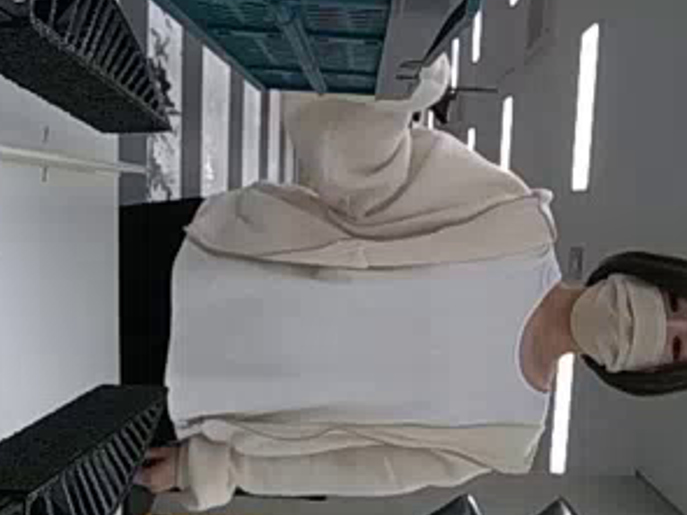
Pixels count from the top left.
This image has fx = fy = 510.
Between point x=350, y=481 and point x=569, y=68, the one lying at greater depth is point x=569, y=68.
The z-distance from the camera to point x=459, y=157 is twenty-nine inches.
From point x=459, y=157 to point x=350, y=481 it is twenty-one inches.
The nearer to the camera, of point x=161, y=75 and point x=492, y=457, is point x=492, y=457.
Depth comparison of point x=511, y=439 and point x=476, y=52: the farther is point x=476, y=52.
